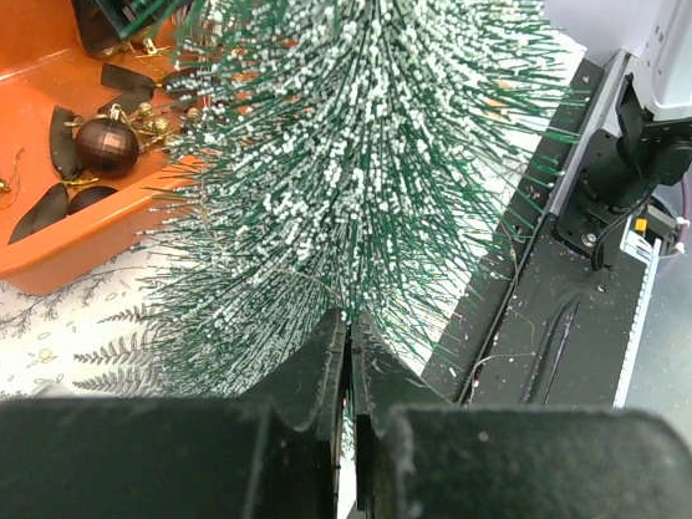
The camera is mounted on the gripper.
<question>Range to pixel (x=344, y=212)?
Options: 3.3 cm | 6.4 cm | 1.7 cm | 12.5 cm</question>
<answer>12.5 cm</answer>
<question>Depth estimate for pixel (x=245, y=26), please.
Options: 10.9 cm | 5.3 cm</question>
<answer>10.9 cm</answer>
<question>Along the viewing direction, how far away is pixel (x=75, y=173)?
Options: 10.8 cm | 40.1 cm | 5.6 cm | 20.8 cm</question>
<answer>40.1 cm</answer>
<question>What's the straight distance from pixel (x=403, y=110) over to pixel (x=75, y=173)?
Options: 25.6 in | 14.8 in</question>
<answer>14.8 in</answer>
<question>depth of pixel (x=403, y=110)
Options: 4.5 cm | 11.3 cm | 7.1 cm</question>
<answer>11.3 cm</answer>
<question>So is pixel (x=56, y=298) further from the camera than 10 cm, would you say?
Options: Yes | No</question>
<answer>Yes</answer>
